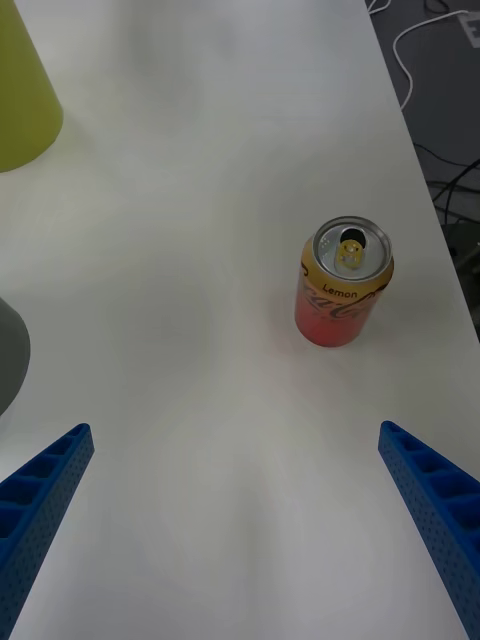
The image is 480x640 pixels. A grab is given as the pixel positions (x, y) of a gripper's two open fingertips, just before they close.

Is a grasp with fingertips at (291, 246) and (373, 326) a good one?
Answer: Yes

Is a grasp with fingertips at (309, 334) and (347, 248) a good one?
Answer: No

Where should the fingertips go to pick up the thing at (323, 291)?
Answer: [[287, 259], [399, 291]]

